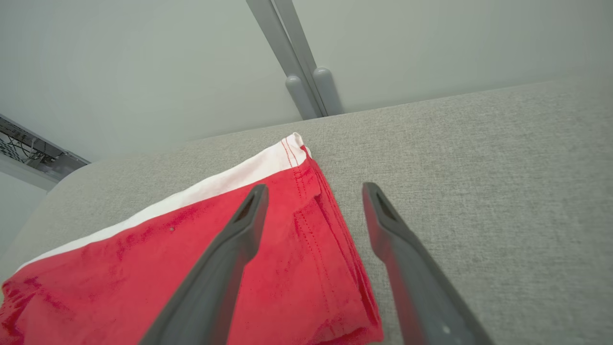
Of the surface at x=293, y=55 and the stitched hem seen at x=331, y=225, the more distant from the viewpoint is the surface at x=293, y=55.
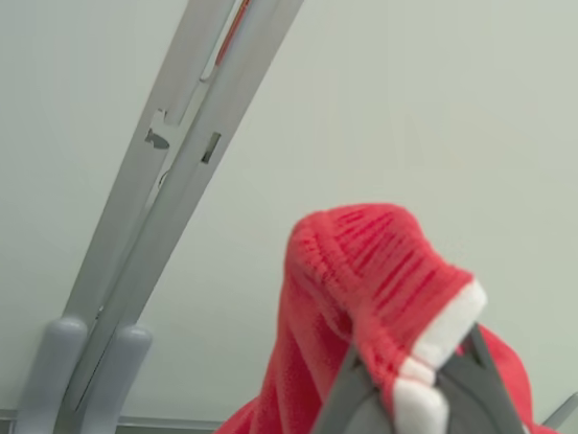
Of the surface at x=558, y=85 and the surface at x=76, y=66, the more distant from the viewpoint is the surface at x=558, y=85.
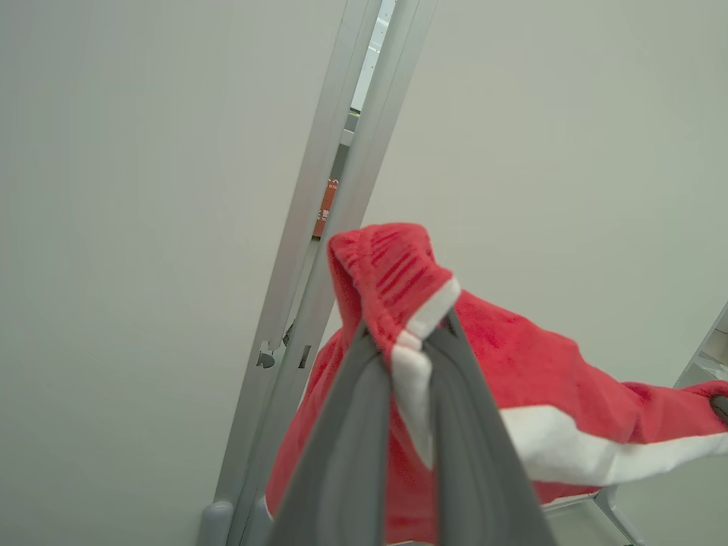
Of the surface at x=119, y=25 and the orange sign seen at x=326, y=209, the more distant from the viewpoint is the orange sign seen at x=326, y=209.
